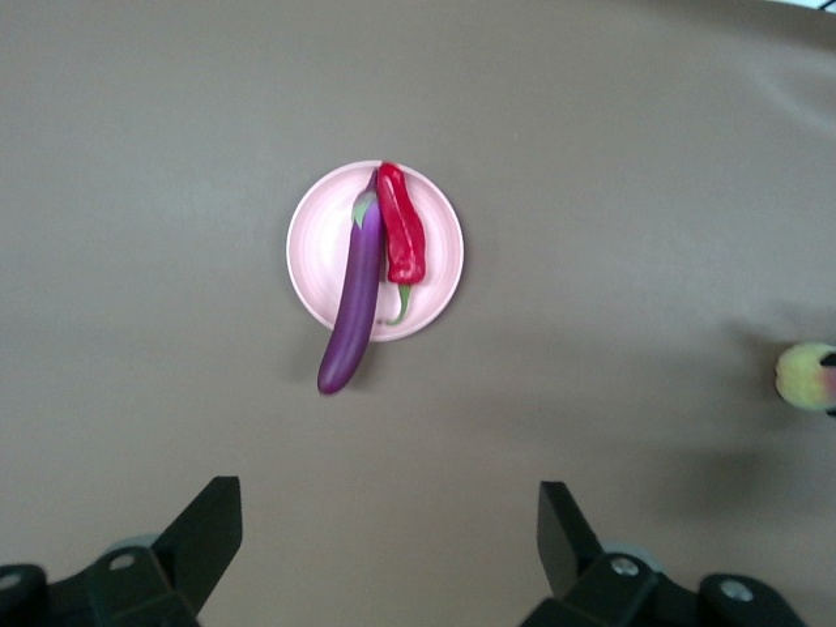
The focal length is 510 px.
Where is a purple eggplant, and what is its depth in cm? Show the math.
Position in the image: (358, 301)
Opposite edges: (337, 391), (377, 196)
Apparent size = √((377 - 337)² + (391 - 196)²) = 199 px
Physical size ≈ 21.5 cm
Depth = focal length × physical size / apparent size = 510 × 21.5 / 199 = 55.1 cm
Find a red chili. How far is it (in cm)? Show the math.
Position in the image: (405, 229)
Opposite edges: (398, 166), (407, 301)
Apparent size = √((407 - 398)² + (301 - 166)²) = 135 px
Physical size ≈ 14.7 cm
Depth = focal length × physical size / apparent size = 510 × 14.7 / 135 = 55.5 cm
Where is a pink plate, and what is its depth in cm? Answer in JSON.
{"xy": [320, 225], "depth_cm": 58.4}
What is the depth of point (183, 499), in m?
0.621
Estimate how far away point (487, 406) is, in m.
0.614
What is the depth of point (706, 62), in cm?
57.8
